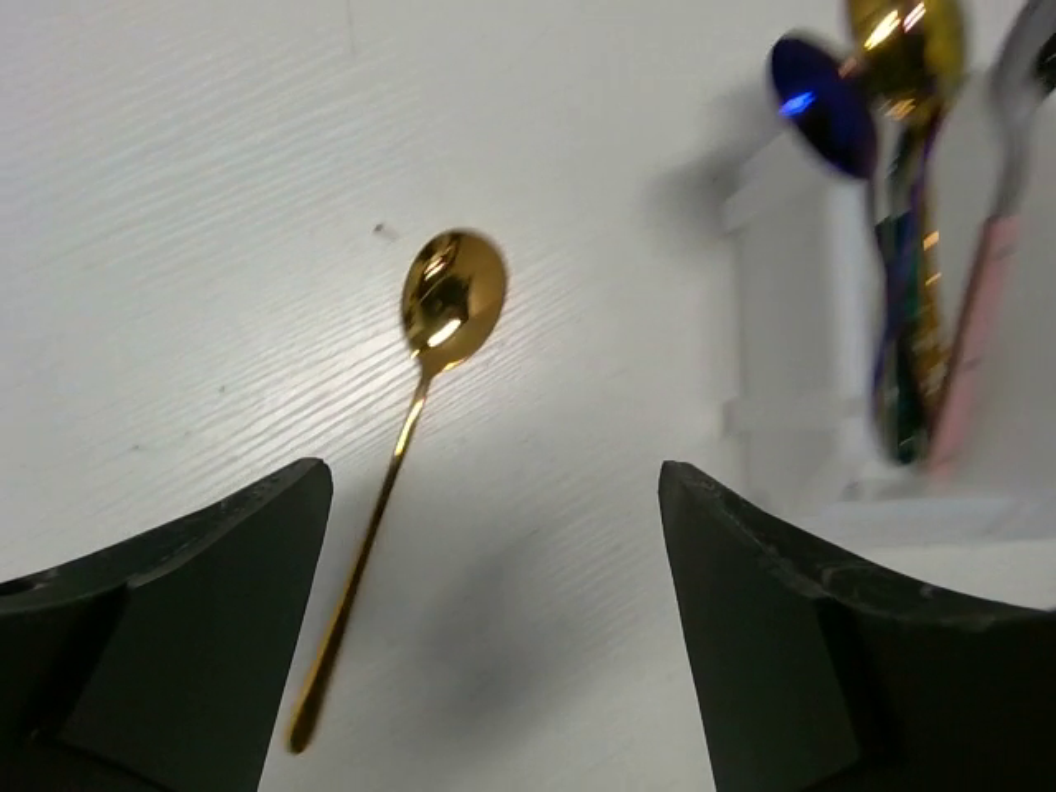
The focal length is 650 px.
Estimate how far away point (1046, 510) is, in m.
0.265
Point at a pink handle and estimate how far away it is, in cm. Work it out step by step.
Position in the image: (999, 238)
Opposite edges: (937, 470), (1004, 218)
Size in the image = sqrt((1004 - 937)**2 + (470 - 218)**2) = 261 px
Real size ~ 10.8 cm
Distance = focal length * real size / size in the image = 650 * 10.8 / 261 = 26.9 cm
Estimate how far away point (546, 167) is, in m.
0.279
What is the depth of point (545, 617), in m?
0.267
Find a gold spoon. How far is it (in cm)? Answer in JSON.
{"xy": [452, 301], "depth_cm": 24.7}
